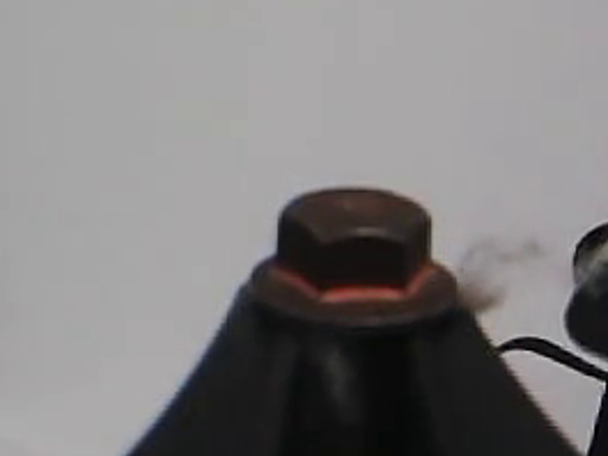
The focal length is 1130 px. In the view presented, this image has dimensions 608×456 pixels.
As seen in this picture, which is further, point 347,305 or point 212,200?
point 212,200

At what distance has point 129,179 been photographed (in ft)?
2.417

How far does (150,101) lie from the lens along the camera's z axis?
2.339 ft

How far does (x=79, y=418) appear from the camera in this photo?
813mm

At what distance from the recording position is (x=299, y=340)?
0.109 metres

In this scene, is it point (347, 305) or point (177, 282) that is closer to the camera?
point (347, 305)

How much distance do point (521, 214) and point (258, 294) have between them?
55.7 cm

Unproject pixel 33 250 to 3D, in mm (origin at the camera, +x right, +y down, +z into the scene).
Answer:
(-182, 14, 778)

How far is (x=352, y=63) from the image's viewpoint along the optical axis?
65.9cm

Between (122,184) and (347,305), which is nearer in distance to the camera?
(347,305)

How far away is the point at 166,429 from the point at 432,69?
1.869 ft

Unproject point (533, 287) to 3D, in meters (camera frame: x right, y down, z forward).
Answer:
(0.133, 0.034, 0.670)

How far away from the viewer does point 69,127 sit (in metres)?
0.737

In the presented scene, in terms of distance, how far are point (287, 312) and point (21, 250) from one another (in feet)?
2.281

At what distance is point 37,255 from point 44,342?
2.48 inches

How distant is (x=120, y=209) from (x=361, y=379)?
651 millimetres

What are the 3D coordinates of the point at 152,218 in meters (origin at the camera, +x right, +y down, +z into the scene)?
(-0.098, -0.006, 0.741)

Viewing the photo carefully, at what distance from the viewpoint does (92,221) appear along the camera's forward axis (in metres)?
0.756

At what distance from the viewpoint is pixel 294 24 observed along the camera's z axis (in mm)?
664

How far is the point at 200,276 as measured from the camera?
74.4cm
